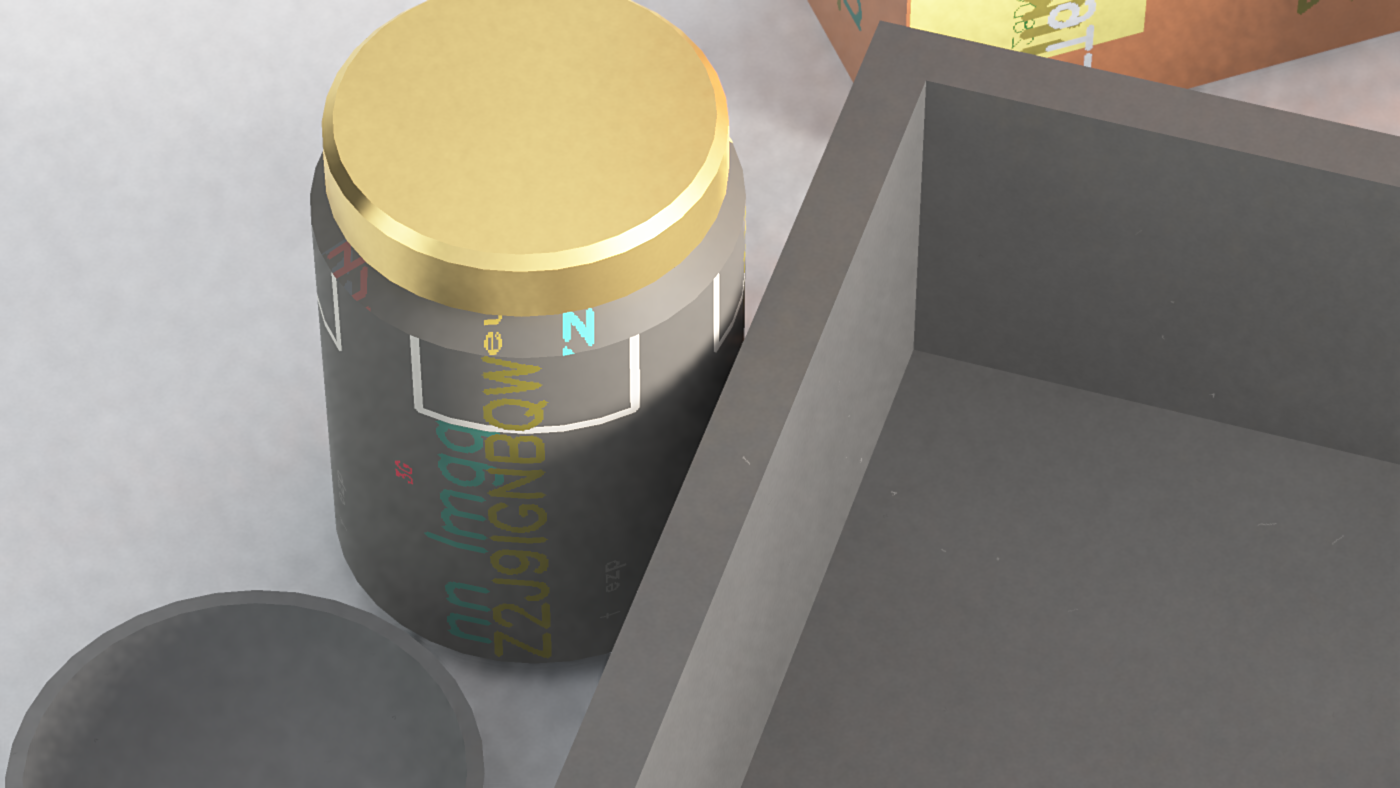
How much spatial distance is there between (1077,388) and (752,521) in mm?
128

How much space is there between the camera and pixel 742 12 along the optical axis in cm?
103.7

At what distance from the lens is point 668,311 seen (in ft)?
2.83

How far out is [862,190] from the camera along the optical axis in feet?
2.95

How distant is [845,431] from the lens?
0.92 meters

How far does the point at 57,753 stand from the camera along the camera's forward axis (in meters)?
0.89

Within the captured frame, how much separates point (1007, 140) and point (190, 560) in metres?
0.17

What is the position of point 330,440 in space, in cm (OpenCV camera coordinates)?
(-6.6, 0.8, 91.7)

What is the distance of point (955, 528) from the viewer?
3.094ft

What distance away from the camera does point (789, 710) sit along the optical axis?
3.001 ft

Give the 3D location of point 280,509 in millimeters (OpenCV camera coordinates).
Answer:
(-78, 21, 950)

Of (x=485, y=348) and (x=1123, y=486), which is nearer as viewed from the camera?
(x=485, y=348)

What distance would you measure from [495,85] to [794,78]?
0.534 ft

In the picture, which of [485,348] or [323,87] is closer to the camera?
[485,348]

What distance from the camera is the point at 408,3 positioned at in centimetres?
103.9

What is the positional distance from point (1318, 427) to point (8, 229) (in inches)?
10.08

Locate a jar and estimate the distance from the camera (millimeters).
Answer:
(521, 311), 852 millimeters

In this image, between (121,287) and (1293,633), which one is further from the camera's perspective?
(121,287)
